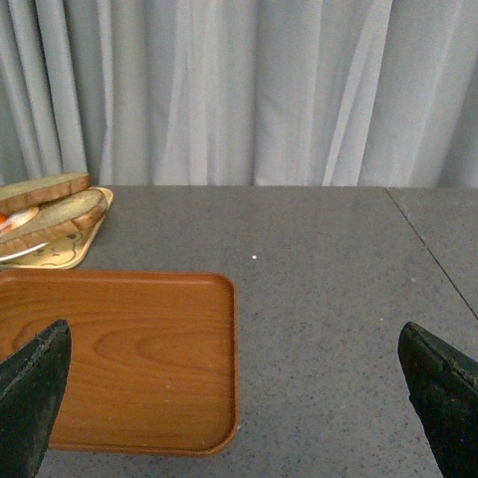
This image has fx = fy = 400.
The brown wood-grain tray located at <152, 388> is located 291 mm from the end effector's fingertips.
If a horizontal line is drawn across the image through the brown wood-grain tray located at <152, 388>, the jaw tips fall above it.
